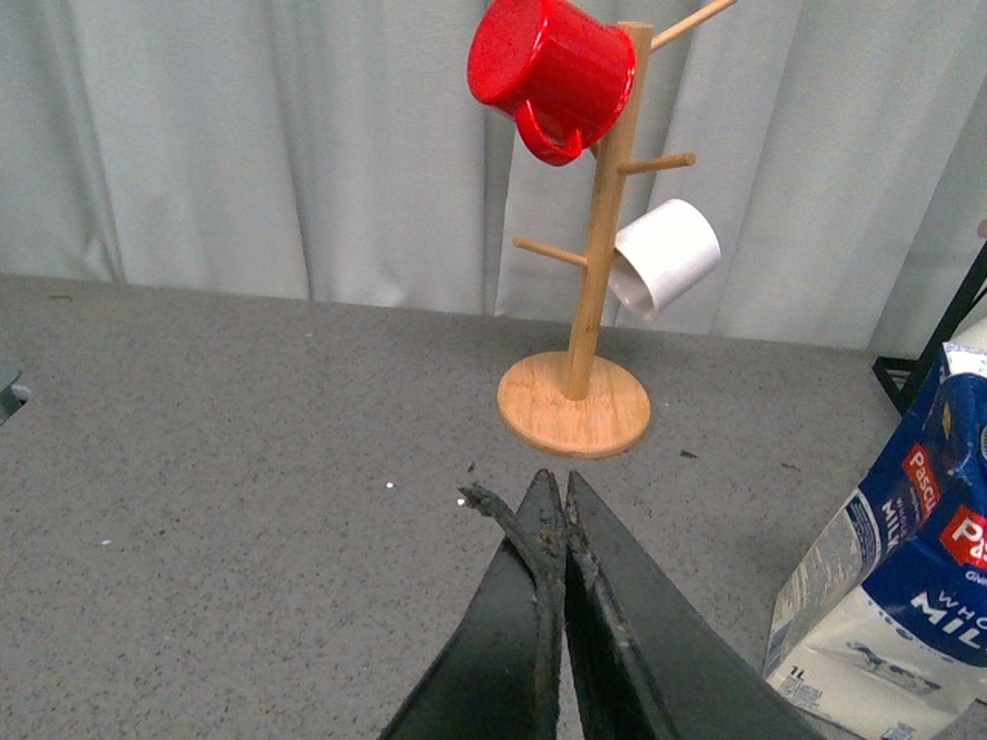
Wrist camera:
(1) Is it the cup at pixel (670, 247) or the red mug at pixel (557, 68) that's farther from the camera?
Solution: cup
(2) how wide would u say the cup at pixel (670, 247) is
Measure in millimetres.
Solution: 61
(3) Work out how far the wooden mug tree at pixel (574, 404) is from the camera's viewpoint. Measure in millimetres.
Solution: 518
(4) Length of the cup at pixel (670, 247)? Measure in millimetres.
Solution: 89
